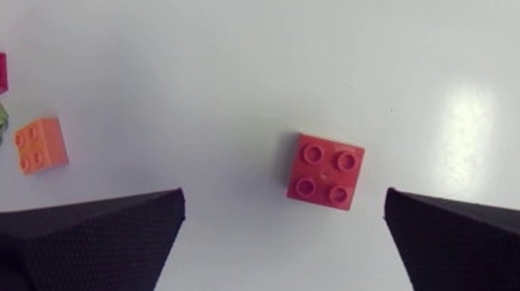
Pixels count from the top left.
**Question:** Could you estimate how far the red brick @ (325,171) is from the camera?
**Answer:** 0.153m.

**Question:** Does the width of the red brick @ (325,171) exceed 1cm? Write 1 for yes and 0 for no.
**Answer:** 1

